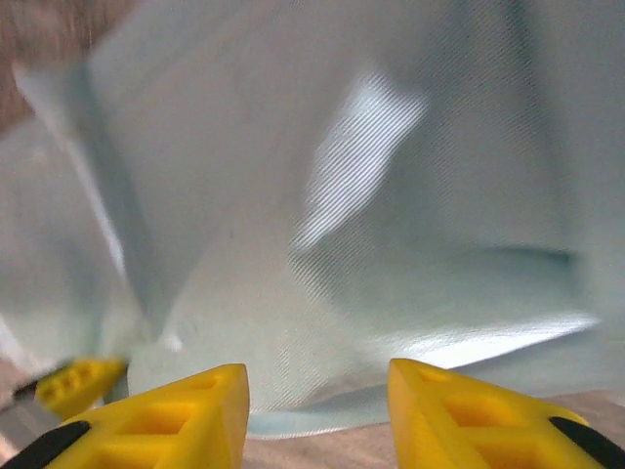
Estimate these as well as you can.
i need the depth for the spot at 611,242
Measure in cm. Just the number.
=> 12.9
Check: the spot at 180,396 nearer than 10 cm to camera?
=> yes
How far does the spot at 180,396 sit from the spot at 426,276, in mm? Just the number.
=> 122
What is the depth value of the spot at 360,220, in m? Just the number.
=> 0.182
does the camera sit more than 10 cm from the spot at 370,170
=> yes
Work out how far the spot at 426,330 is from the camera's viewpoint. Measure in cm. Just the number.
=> 17.3
